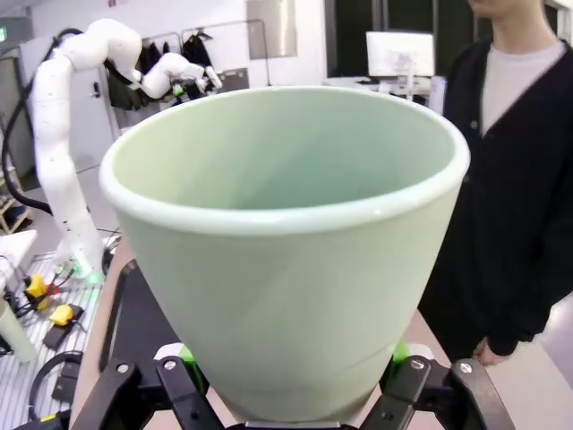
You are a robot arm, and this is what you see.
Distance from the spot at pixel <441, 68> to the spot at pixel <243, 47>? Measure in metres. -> about 2.90 m
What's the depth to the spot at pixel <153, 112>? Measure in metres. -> about 3.83 m
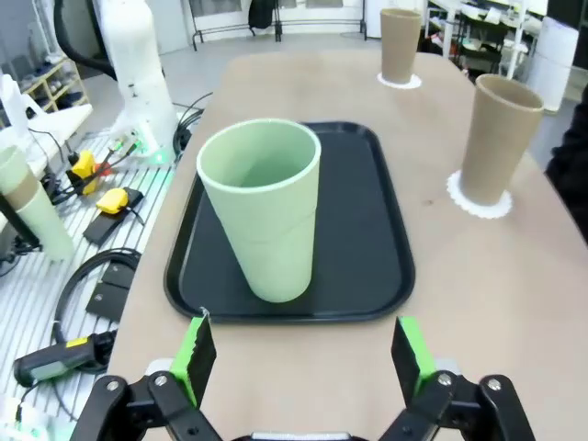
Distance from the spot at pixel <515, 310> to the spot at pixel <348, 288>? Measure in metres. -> about 0.19 m
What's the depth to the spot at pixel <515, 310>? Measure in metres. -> about 0.29 m
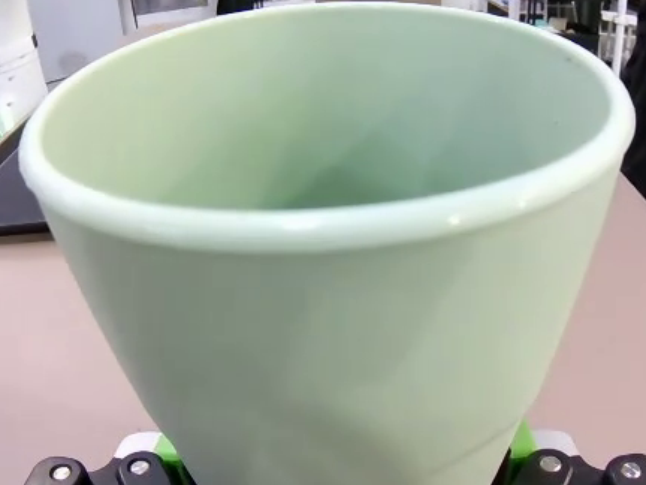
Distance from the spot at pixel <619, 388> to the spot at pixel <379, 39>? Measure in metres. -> about 0.19 m
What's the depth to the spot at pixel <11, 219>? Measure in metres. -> about 0.37 m
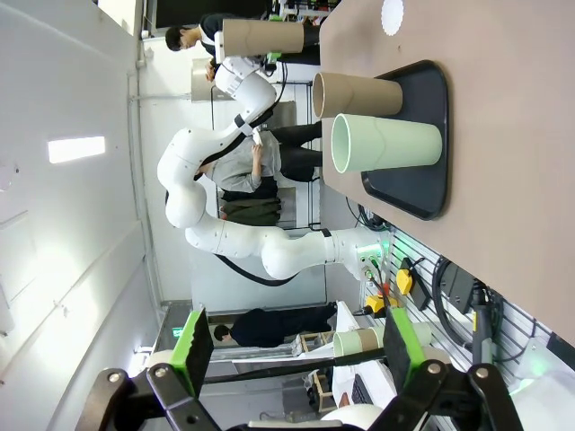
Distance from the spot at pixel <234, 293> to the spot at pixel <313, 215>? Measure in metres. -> about 1.60 m
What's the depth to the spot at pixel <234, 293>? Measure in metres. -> about 4.62 m
